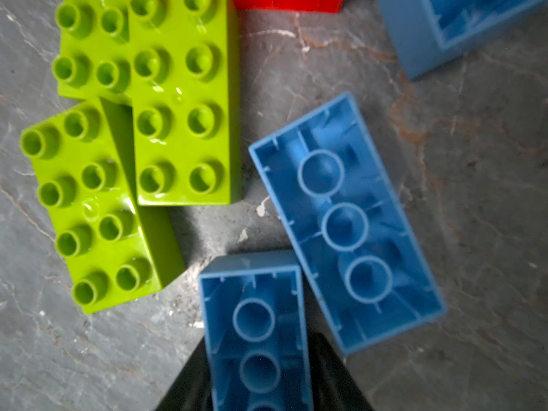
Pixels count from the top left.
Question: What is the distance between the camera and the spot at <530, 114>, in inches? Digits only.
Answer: 3.4

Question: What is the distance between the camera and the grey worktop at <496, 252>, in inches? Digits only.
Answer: 3.5

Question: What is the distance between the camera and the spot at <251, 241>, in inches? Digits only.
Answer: 3.8

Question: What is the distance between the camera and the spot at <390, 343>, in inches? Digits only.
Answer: 3.7

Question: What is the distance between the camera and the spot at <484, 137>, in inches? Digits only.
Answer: 3.4

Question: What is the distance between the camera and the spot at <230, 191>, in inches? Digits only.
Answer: 3.0

